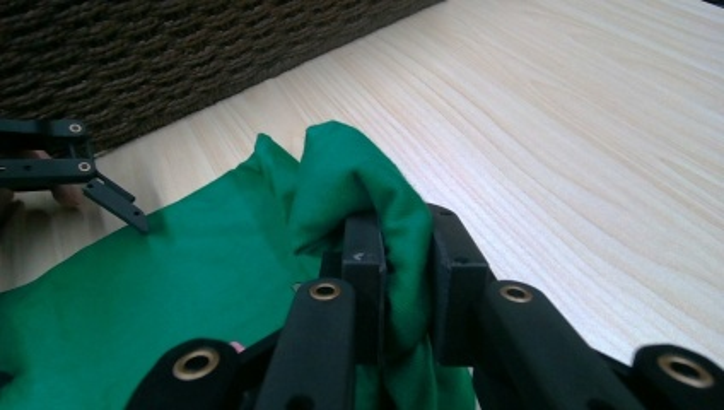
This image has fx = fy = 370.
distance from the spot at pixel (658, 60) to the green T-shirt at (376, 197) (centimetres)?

30.5cm

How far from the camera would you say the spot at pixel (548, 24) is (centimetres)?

31.5cm

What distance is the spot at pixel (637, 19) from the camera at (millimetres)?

307mm

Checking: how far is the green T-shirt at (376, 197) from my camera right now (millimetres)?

91mm

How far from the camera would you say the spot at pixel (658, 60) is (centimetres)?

27.6cm

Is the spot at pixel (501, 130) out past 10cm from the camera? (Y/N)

Y

